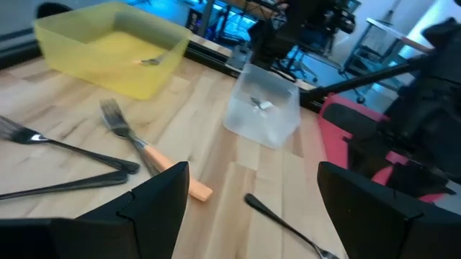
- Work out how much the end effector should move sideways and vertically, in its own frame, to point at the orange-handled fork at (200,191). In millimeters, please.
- 50 millimeters left, 110 millimeters down
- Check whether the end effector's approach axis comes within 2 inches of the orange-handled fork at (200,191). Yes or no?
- no
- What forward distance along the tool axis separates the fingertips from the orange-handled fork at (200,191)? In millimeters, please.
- 144 millimeters
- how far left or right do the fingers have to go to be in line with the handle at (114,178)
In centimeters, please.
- 15 centimeters left
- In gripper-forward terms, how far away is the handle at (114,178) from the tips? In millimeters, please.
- 135 millimeters
